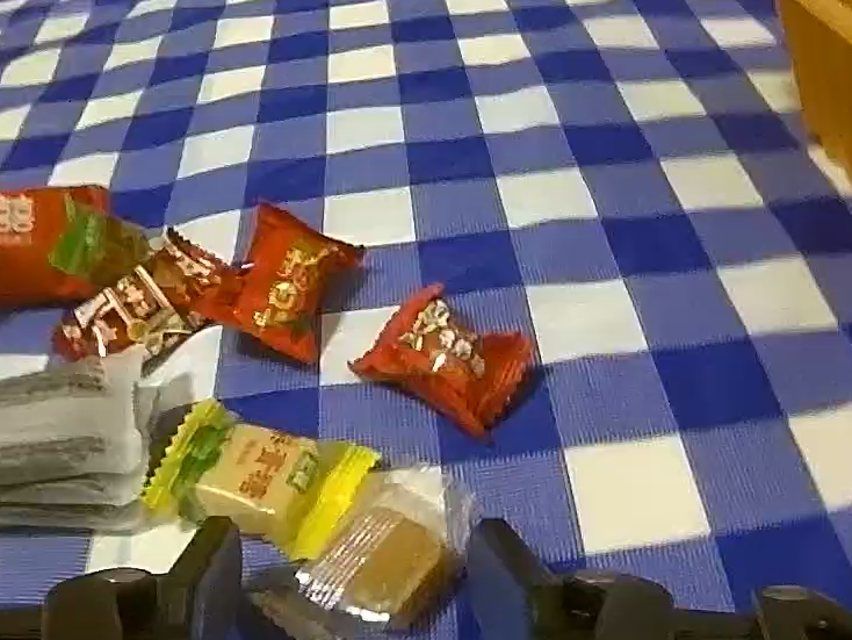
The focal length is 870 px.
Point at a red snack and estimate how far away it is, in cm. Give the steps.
Location: (467, 372)
Edge pixels: (388, 322), (512, 397)
Size in pixels = √((512 − 388)² + (397 − 322)²) = 145 px
Physical size ≈ 3.6 cm
Depth = focal length × physical size ÷ size in pixels = 870 × 3.6 ÷ 145 = 21.6 cm
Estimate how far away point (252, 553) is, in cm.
18.2
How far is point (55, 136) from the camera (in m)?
0.346
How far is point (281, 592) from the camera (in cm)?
16.8
